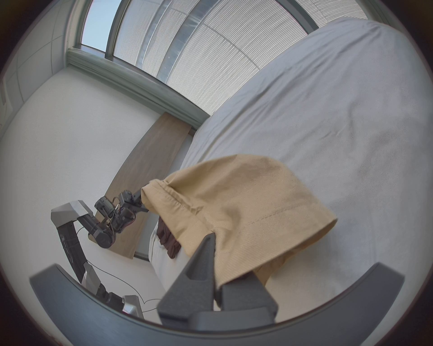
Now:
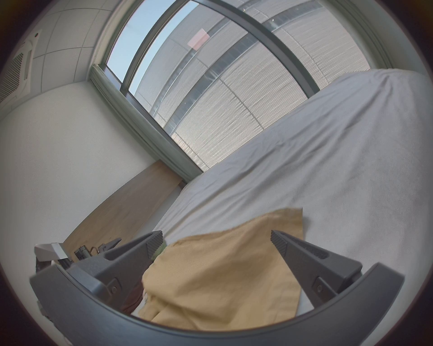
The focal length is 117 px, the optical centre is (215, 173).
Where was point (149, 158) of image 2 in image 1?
[154, 113]
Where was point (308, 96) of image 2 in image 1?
[307, 32]
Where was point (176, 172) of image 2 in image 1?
[184, 120]
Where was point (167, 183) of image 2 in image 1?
[178, 132]
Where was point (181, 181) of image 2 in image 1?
[190, 128]
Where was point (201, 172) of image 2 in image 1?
[208, 116]
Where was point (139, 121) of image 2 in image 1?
[135, 79]
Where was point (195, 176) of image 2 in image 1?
[203, 120]
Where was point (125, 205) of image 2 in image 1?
[145, 160]
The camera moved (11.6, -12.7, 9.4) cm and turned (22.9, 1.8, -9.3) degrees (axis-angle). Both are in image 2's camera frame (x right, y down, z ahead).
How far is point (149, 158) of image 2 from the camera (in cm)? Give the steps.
Match in image 1: (154, 113)
Lens distortion: too large to triangulate
Depth ≈ 135.7 cm
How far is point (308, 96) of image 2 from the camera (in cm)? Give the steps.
Match in image 1: (307, 32)
Lens distortion: too large to triangulate
Depth ≈ 70.6 cm
